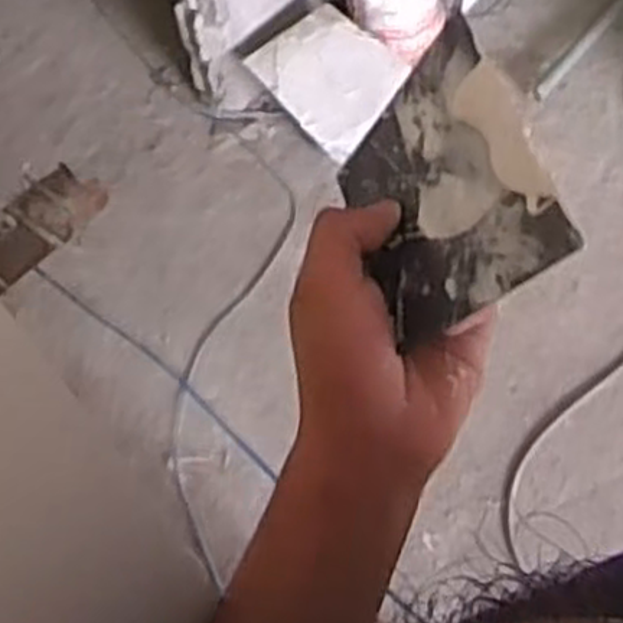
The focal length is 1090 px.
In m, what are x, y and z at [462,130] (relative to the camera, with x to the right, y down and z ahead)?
(0.066, -0.079, 0.469)

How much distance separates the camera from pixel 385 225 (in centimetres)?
47.8

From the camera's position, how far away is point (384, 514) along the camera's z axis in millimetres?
454

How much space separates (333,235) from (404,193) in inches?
1.60

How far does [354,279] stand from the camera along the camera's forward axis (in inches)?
18.00

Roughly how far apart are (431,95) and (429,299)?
0.102 metres

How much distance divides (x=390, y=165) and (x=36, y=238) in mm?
383

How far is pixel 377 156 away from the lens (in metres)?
0.509

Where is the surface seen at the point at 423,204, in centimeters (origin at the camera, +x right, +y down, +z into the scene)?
(4.9, -4.7, 47.5)

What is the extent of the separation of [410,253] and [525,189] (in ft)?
0.218

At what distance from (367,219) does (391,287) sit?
1.25 inches

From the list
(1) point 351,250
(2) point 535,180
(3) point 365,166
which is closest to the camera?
(2) point 535,180

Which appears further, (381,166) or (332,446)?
(381,166)

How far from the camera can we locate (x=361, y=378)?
1.462 ft

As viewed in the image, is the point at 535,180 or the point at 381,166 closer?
the point at 535,180

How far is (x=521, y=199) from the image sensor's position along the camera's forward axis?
1.405 feet

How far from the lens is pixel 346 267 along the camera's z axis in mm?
460

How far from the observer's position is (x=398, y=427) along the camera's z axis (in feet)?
1.483

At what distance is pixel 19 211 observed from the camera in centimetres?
79.8

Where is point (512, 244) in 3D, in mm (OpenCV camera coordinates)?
(80, -26, 426)

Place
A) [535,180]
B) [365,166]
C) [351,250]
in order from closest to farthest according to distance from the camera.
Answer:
[535,180] < [351,250] < [365,166]

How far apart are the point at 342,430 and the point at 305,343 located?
0.146 feet
